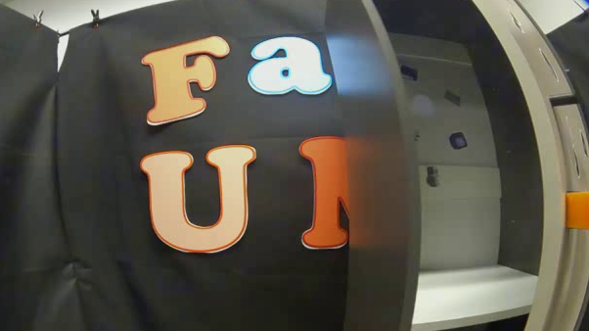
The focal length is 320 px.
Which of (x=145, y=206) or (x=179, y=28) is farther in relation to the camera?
(x=179, y=28)

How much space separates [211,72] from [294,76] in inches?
9.53

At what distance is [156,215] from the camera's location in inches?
31.91

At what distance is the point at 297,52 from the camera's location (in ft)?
3.008

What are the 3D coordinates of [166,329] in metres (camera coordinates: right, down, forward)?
(-0.358, 0.541, 0.755)

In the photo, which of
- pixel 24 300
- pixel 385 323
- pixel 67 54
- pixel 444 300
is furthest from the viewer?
pixel 67 54

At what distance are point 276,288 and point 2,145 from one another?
870mm

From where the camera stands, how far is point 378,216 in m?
0.452

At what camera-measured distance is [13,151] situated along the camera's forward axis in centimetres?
60.6

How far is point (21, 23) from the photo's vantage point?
0.651m

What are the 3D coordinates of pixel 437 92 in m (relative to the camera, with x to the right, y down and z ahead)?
(0.352, -0.211, 0.688)

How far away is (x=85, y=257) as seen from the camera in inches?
29.00

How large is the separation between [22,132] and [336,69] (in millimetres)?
841

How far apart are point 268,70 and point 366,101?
1.660 feet

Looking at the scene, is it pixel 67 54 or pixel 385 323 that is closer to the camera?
pixel 385 323

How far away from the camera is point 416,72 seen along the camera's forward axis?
2.280 feet

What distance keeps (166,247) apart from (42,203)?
0.397 m

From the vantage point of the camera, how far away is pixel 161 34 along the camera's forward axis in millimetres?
923

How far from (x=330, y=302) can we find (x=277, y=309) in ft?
0.475

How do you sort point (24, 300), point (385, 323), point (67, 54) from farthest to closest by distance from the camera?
point (67, 54) > point (24, 300) > point (385, 323)

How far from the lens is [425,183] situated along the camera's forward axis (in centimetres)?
64.1

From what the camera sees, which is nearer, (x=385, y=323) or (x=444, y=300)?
(x=385, y=323)

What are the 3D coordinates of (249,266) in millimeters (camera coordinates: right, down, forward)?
(-111, 297, 780)
